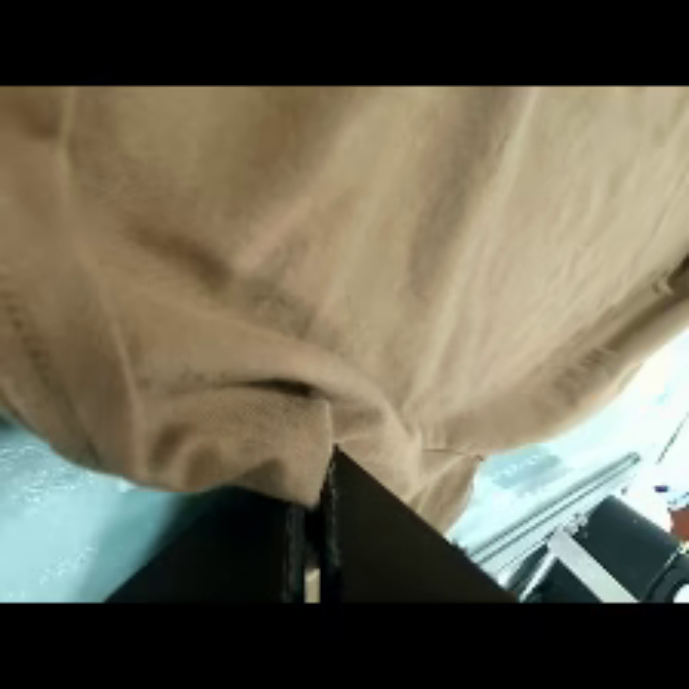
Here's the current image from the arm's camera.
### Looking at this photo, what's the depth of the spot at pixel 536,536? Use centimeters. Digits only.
55.6

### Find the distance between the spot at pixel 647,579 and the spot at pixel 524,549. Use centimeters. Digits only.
12.1

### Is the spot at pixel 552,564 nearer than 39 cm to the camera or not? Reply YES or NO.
NO

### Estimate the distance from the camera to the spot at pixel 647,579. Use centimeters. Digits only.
59.3

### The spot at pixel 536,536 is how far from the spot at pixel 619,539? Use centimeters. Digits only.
11.1

